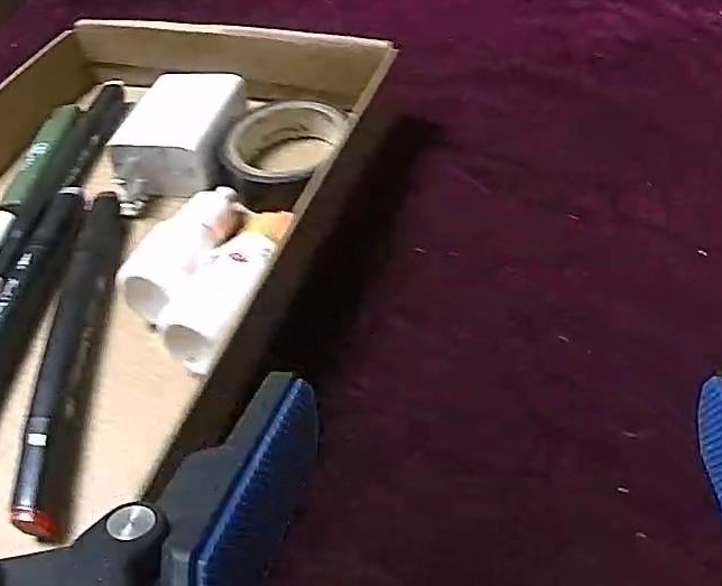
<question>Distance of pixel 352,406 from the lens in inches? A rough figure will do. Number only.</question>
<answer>9</answer>
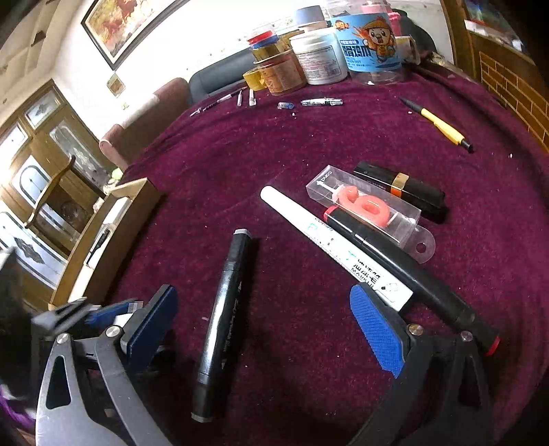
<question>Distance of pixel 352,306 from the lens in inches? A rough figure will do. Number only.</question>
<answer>4</answer>
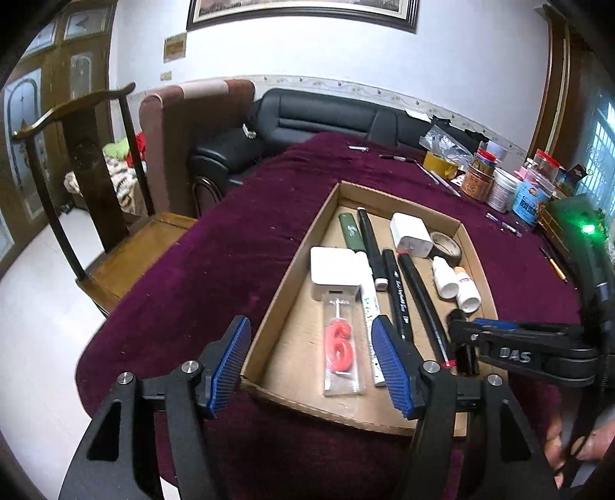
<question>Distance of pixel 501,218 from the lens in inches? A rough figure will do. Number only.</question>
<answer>18</answer>
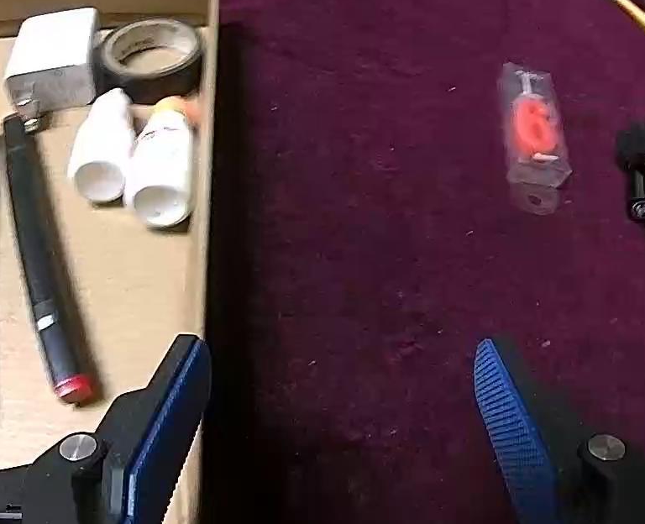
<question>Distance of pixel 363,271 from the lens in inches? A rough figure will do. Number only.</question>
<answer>8</answer>
